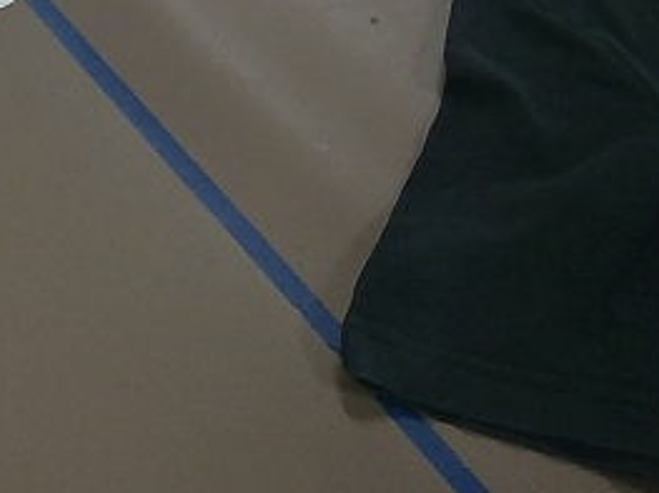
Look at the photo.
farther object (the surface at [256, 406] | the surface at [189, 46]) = surface at [189, 46]
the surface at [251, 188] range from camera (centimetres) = 51
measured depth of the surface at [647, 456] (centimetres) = 46
